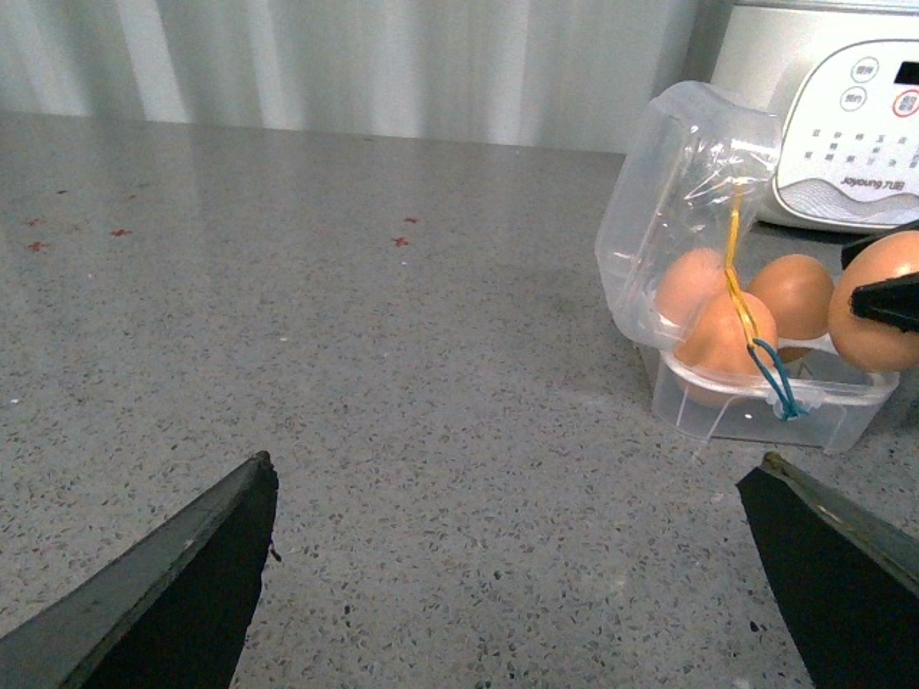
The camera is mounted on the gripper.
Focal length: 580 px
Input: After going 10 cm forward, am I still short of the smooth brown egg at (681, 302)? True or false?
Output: True
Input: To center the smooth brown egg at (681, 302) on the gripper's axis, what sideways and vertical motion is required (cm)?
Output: Right: 9.0 cm and down: 3.8 cm
